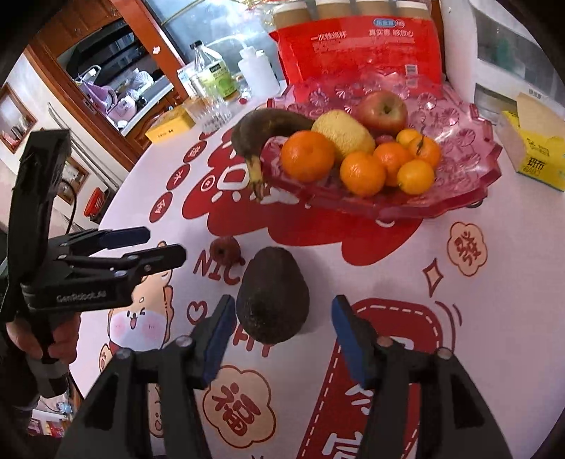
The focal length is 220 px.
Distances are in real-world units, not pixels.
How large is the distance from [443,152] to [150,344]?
421 millimetres

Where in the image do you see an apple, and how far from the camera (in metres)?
(383,111), 0.192 metres

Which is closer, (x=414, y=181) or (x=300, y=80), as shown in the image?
(x=414, y=181)

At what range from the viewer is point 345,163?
0.548ft

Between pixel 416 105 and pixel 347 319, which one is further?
pixel 416 105

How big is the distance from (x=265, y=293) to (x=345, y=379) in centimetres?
9.8

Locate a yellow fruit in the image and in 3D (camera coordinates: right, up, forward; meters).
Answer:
(344,132), at (0.054, 0.098, 0.169)

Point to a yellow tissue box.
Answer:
(536,148)

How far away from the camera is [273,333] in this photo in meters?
0.139

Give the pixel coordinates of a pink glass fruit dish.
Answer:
[469, 155]

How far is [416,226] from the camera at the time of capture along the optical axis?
17.8 cm

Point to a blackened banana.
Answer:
(262,127)

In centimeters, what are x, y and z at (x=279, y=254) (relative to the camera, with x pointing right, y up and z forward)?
(-0.3, -0.9, 16.8)

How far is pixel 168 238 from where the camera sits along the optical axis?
28.5cm

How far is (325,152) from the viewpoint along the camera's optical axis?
0.161m

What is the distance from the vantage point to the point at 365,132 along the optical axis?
171 mm

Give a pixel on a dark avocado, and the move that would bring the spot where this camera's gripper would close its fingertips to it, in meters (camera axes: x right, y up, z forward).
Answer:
(272, 295), offset (-0.008, 0.002, 0.012)

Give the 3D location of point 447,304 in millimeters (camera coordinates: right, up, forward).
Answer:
(139, -52, 139)

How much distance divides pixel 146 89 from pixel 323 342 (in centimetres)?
176.0

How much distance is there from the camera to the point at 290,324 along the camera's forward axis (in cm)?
14.1

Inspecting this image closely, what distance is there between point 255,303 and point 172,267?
71mm

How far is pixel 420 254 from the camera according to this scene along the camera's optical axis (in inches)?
6.55
